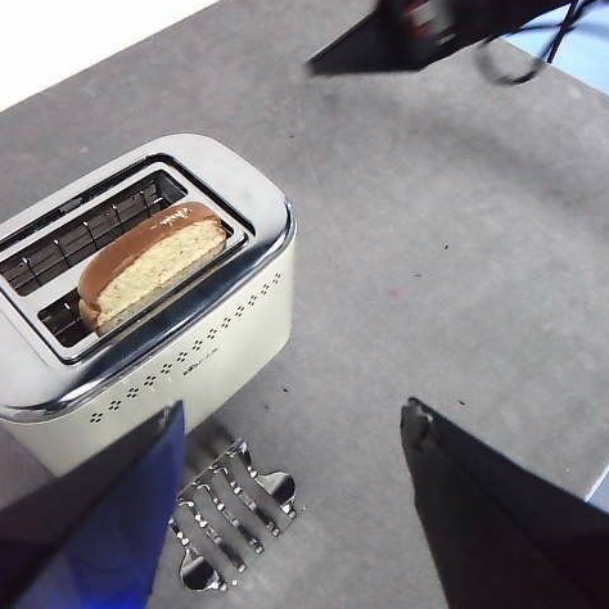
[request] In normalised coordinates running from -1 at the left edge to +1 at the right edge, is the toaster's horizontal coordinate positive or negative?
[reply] negative
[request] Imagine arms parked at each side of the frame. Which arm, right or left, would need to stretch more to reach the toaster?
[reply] right
